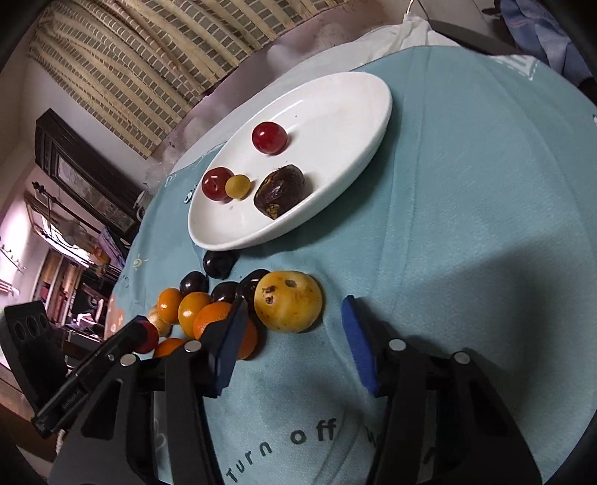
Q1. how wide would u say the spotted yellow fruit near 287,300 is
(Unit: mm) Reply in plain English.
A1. A gripper closing on the spotted yellow fruit near 287,300 needs an opening of about 39 mm.

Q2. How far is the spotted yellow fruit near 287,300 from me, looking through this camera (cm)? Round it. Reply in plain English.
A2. The spotted yellow fruit near 287,300 lies at roughly 12 cm from the camera.

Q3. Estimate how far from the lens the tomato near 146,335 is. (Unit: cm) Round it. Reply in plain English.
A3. Measured from the camera, the tomato near 146,335 is 14 cm away.

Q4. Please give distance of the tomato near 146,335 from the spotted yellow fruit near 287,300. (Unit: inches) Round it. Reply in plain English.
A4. The spotted yellow fruit near 287,300 lies at a distance from the tomato near 146,335 of about 5 in.

